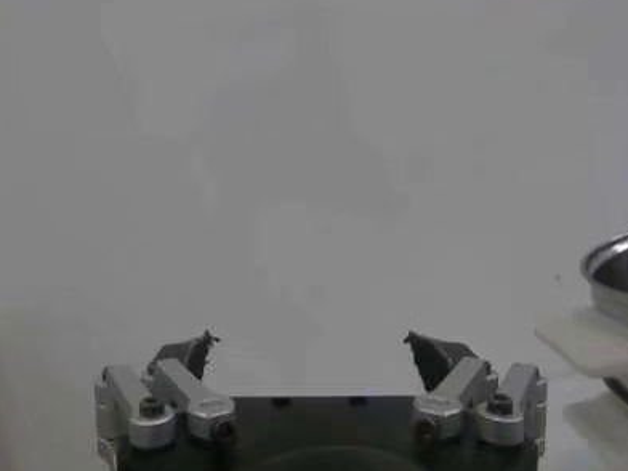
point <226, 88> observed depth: 0.63 m.
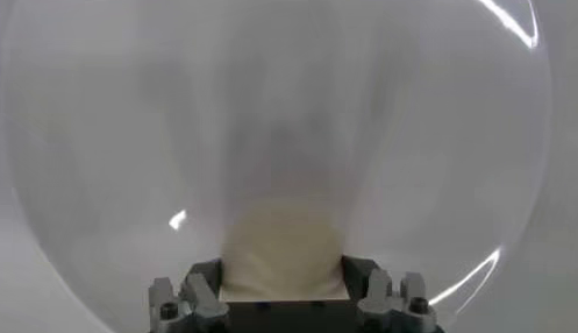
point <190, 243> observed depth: 0.24 m.
